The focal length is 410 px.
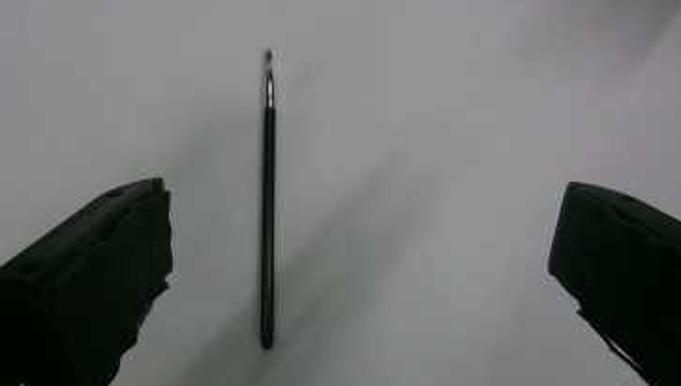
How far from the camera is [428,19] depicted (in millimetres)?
248

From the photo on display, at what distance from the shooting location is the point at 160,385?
16.3 centimetres

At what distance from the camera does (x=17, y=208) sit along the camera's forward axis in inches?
6.82

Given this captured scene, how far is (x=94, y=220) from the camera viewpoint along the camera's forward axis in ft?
0.229

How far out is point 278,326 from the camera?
0.178m

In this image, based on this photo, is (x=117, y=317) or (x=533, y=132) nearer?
(x=117, y=317)

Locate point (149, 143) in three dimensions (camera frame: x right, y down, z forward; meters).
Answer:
(-0.093, -0.024, 0.193)

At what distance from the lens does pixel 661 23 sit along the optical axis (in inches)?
11.09

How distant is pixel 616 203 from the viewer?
0.263 ft

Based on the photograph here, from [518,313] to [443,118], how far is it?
0.107m

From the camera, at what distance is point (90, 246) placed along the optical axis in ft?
0.215

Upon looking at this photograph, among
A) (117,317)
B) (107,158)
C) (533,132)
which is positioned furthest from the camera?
(533,132)

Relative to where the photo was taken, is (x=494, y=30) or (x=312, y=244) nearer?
(x=312, y=244)

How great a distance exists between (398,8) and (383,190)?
0.119m

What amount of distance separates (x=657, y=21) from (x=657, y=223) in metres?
0.290

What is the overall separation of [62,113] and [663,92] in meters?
0.347

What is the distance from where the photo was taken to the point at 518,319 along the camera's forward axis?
0.653 feet

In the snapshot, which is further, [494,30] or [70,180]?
[494,30]

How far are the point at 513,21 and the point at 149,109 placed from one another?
0.225 meters

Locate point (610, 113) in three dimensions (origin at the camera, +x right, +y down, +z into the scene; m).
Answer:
(0.162, -0.048, 0.249)

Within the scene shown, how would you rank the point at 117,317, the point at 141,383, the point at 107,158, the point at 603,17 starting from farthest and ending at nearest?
the point at 603,17, the point at 107,158, the point at 141,383, the point at 117,317

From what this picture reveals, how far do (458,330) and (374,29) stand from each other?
17.1 centimetres

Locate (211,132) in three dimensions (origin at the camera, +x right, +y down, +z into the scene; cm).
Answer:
(-6.5, -3.1, 20.1)
